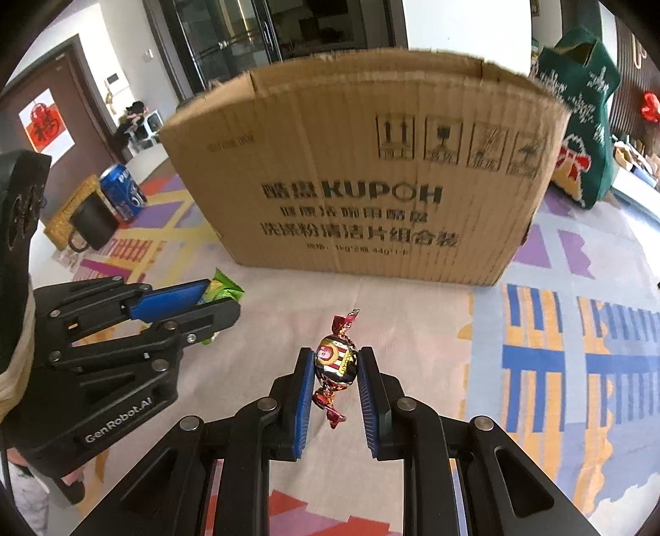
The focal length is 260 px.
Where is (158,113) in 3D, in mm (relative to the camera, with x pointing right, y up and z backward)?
(-1357, 1252, -1445)

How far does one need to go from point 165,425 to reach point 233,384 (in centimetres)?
7.8

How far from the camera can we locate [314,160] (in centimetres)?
12.4

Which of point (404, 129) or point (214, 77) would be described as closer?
point (404, 129)

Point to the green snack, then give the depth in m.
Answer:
[223,290], 0.138 m

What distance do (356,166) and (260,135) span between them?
51 mm

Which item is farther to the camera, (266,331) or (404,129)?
(266,331)

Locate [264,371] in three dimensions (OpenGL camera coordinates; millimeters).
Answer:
(-47, -73, -171)

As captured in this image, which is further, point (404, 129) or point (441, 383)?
point (441, 383)

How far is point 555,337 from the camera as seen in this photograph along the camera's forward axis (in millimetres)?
138

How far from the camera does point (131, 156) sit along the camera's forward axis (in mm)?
1562

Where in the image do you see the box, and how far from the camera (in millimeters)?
(374, 172), 122 millimeters

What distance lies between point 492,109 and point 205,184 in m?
0.167

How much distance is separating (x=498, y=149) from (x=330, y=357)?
0.400ft

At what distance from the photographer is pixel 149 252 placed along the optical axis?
0.297 m

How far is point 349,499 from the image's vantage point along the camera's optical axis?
0.108 metres

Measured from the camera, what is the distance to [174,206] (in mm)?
355

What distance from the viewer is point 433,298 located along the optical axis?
0.182 m

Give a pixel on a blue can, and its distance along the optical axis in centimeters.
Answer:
(122, 195), 33.6 centimeters

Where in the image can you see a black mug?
(92, 224)

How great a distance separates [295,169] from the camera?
132mm
